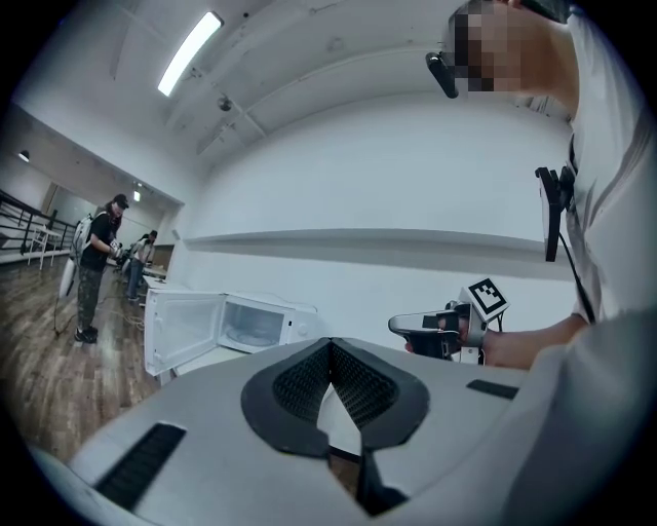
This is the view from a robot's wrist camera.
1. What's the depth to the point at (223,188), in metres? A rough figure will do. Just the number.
1.86
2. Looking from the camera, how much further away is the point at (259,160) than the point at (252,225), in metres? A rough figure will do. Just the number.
0.38
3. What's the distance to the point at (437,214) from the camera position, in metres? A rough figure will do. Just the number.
0.68
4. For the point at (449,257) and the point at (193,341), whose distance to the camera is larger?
point at (449,257)
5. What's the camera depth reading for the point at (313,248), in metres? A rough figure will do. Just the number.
1.10
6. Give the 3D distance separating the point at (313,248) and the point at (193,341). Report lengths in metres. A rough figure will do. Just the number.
0.87
